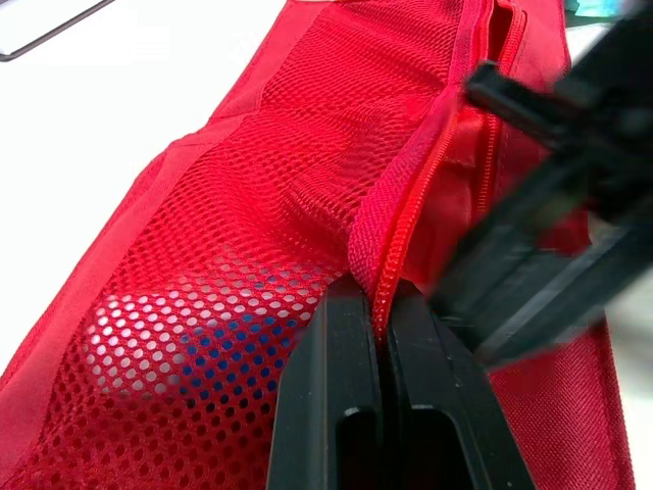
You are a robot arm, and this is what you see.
Depth estimate for the pouch at <236, 236>, please. Tell me briefly.
Depth: 12.1 centimeters.
Determine whether the spot at <562, 328> is located at a distance greater than 20 centimeters from the camera. Write 1 for yes and 0 for no.
0
Estimate the camera's range to the spot at <201, 443>. Tell me briefly.
Estimated at 9.2 centimeters.
The spot at <98, 99> — depth? Tell me briefly.
The depth is 33.7 centimeters.
Measure the spot at <598, 203> to the pouch at <236, 236>, straight line. Tell me briefly.
Close to 10.0 centimeters.
Does the spot at <548, 409> fall at a range of less than 9.3 centimeters from the camera? Write 1 for yes and 0 for no.
0
